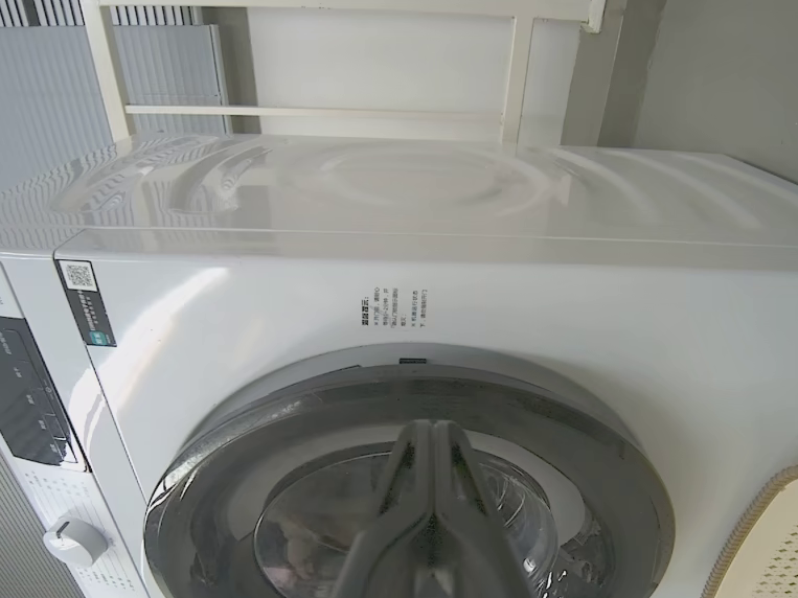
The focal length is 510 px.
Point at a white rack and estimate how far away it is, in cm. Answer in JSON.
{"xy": [523, 4], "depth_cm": 92.8}
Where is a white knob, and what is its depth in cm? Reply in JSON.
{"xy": [71, 539], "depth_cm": 46.3}
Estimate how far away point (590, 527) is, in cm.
43.4
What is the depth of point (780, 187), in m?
0.53
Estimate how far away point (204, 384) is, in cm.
38.7
